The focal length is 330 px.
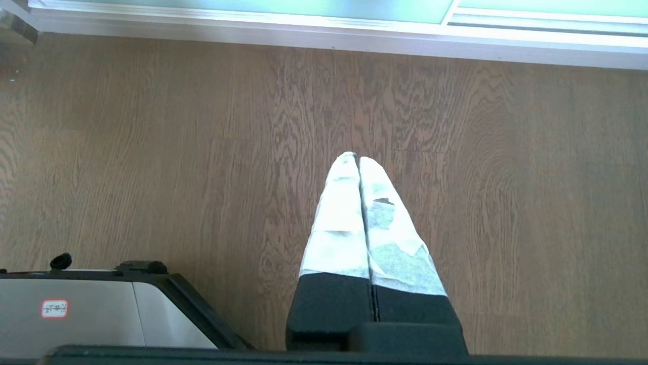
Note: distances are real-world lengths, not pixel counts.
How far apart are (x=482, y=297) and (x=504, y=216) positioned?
17.8 cm

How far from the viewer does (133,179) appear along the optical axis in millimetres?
695

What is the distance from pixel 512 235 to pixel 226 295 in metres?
0.614

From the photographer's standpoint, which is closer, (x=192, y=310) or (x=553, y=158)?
(x=192, y=310)

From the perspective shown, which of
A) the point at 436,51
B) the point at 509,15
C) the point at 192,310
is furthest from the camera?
the point at 436,51

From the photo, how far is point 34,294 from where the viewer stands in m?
0.402

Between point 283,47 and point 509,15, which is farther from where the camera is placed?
point 283,47

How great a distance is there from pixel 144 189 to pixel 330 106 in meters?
0.440

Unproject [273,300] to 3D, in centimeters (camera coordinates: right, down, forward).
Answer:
(-10.7, 23.8, 66.1)

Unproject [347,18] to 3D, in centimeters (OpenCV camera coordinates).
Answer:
(4.3, -33.6, 66.4)

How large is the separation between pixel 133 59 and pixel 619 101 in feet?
3.662

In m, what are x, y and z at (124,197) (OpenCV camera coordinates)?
(-0.429, 0.031, 0.688)

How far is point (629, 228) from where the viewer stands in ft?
2.304

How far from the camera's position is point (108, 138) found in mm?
708

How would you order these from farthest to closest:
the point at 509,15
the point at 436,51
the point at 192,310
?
the point at 436,51 > the point at 509,15 > the point at 192,310

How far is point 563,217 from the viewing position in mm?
701

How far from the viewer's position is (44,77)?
72.7cm

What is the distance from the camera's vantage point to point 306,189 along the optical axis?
2.288 ft

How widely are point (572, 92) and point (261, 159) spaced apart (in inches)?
28.36

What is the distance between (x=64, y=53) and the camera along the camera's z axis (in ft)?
2.417

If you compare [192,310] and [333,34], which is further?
[333,34]

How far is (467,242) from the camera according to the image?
0.687 m

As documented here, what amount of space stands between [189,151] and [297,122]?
0.796 feet
